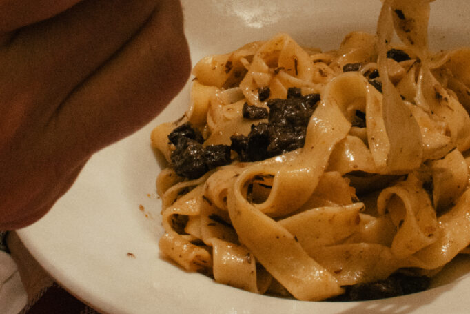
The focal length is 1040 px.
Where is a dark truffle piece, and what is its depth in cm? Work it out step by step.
Position in the image: (384, 288)
Endpoints: (327, 300), (429, 280)
Size in pixels = √((429 − 327)² + (300 − 280)²) = 104 px
Physical size ≈ 4.2 cm
Depth = focal length × physical size / size in pixels = 1040 × 4.2 / 104 = 42.0 cm
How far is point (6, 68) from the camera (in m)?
0.322
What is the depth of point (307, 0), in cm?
57.0
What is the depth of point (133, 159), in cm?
48.8
